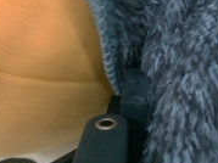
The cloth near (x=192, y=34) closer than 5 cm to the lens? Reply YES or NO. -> NO
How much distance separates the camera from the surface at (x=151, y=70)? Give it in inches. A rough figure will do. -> Estimated at 3 in.
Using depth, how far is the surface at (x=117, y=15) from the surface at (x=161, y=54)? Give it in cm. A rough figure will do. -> Roughly 2 cm.
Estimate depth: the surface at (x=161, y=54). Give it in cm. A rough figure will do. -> The depth is 9 cm.
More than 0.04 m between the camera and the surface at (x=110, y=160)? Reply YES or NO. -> YES
